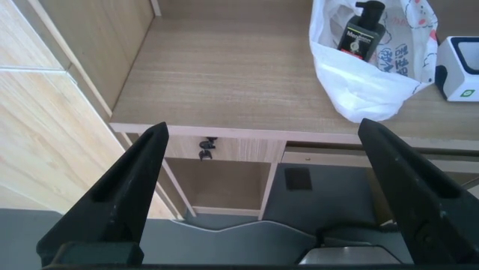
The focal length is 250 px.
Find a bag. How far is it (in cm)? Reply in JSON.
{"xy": [368, 87], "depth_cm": 38.5}
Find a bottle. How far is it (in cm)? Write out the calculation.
Pixel: (364, 31)
Edge pixels: (348, 21), (383, 35)
Size in the image = sqrt((383 - 348)**2 + (35 - 21)**2) = 38 px
True size ~ 6.2 cm
Depth = focal length * true size / size in the image = 250 * 6.2 / 38 = 40.8 cm
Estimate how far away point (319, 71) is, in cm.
40.3
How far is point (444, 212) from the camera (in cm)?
7.4
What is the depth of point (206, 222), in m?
1.022
